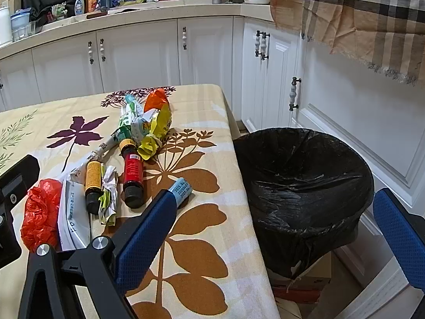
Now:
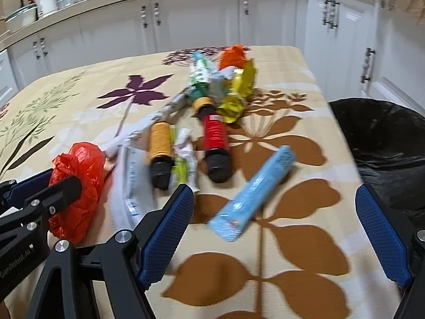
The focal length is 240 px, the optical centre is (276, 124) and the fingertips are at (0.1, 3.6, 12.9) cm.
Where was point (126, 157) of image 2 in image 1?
[67, 189]
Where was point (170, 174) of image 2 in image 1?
[99, 201]
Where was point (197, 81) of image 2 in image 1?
[124, 124]
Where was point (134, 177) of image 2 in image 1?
[72, 204]
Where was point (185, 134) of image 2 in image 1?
[110, 170]
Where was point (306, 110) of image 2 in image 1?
[210, 145]
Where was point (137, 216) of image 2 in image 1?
[75, 232]
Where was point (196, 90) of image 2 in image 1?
[121, 132]
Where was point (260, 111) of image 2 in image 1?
[172, 149]
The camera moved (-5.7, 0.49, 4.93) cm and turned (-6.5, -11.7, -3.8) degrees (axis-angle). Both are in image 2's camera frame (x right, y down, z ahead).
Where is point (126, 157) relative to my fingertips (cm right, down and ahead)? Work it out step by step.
In image 1: (67, 189)
Lens distortion: too large to triangulate
Depth ≈ 16.2 cm
Right of the camera ≈ -11.9 cm
Down from the camera ≈ 2.7 cm
Offset = (right, down, depth) - fingertips = (-11.9, 2.7, 16.2) - (0.1, 3.6, 12.9) = (-12.0, -0.9, 3.3) cm
Would closing now pinch that exact spot? no
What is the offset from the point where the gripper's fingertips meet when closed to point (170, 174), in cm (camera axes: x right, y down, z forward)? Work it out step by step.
In image 1: (99, 201)
Lens distortion: too large to triangulate
Depth ≈ 17.2 cm
Right of the camera ≈ -8.3 cm
Down from the camera ≈ 3.9 cm
Offset = (right, down, depth) - fingertips = (-8.3, 3.9, 17.2) - (0.1, 3.6, 12.9) = (-8.4, 0.3, 4.3) cm
Would closing now pinch that exact spot? no
